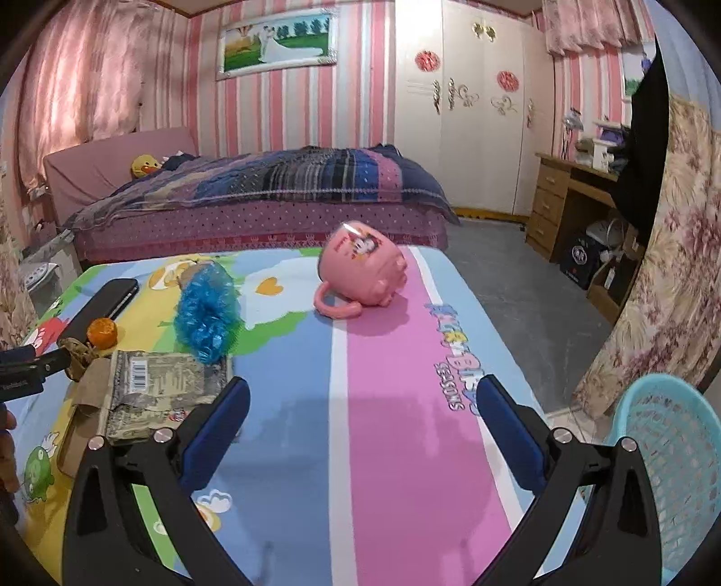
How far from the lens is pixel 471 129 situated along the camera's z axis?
1935 mm

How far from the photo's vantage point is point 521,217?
7.628 feet

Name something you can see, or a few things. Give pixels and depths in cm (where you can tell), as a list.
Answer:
- pink mug [361,275]: 26.0 cm
- teal basket [672,460]
- wrapper [158,379]: 18.3 cm

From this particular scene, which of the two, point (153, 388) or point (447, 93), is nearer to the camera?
point (153, 388)

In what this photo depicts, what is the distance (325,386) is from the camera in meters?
0.204

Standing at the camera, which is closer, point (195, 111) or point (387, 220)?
point (387, 220)

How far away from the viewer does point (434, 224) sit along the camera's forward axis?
964 mm

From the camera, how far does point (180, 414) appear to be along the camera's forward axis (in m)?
0.159

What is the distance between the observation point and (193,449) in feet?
0.199

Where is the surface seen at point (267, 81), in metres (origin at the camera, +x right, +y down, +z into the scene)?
(-0.974, -2.234, 2.132)

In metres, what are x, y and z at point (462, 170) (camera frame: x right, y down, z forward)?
(0.877, -1.096, 2.135)

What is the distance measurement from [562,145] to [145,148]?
3657 millimetres

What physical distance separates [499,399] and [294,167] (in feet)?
3.634

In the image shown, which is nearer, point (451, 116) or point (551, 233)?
point (551, 233)

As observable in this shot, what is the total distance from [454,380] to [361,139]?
287.5 cm

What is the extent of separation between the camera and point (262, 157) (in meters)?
1.712

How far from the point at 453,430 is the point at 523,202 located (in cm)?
274.4

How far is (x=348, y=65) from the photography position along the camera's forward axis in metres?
2.085
